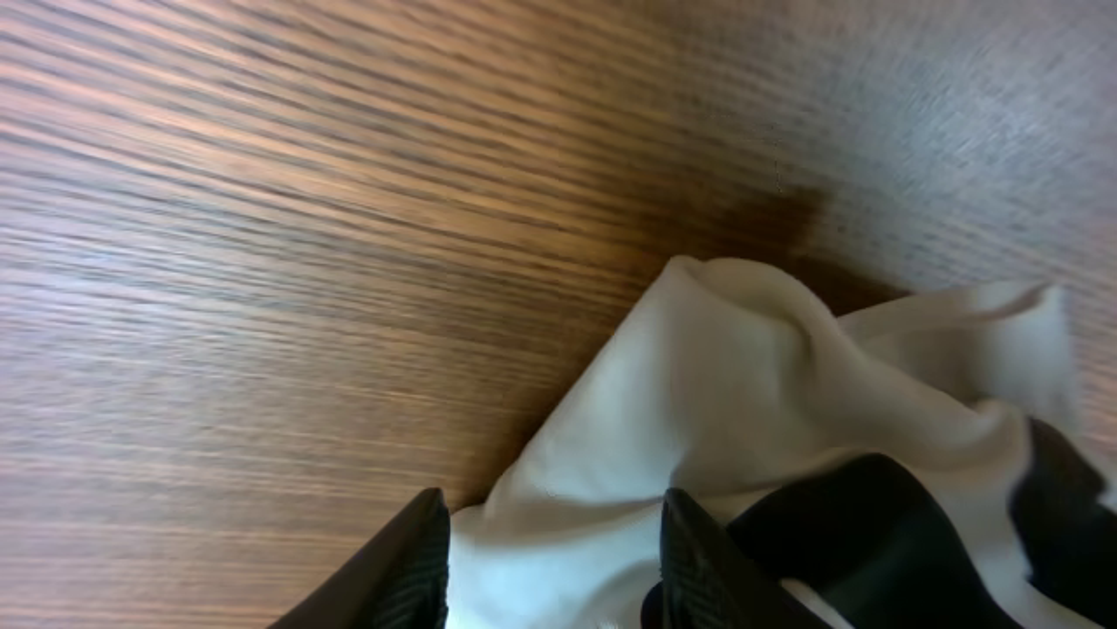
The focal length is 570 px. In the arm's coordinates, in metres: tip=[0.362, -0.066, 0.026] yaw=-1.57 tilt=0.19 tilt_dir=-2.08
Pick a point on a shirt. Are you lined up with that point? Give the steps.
Shirt: at (767, 402)
Where the gripper would land: (528, 378)
Offset right in the picture ~ 0.042 m
Offset up in the picture ~ 0.010 m, after correcting for the viewing angle (in raw pixels, the point is below the landing spot)
Picture right, in the arm's axes = (cos(yaw), sin(yaw)) = (cos(-1.57), sin(-1.57)) = (0.001, -1.000)
Picture up, in the arm's axes = (-sin(yaw), cos(yaw)) = (1.000, 0.001)
Move = offset right * picture right + offset up * picture up = 0.042 * (0.001, -1.000) + 0.010 * (1.000, 0.001) = (0.010, -0.042) m
Target = tip + move = (0.362, -0.066) + (0.010, -0.042) = (0.372, -0.108) m
Length of the move = sqrt(0.010**2 + (-0.042)**2) = 0.043 m
Lined up (within 0.02 m)? 0.043 >= 0.02, so no
